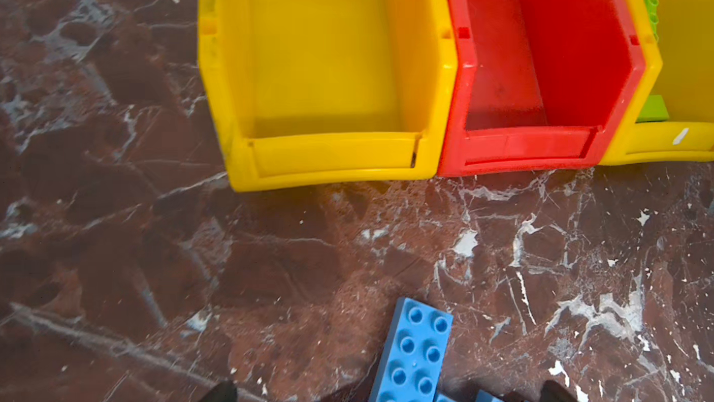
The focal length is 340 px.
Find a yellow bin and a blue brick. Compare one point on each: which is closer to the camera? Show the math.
Yellow bin: at (329, 49), depth ≈ 24.9 cm
Blue brick: at (407, 377), depth ≈ 19.0 cm
Depths: 19.0 < 24.9
Answer: blue brick
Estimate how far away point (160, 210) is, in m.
0.20
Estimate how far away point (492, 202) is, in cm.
25.2
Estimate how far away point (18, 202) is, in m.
0.19
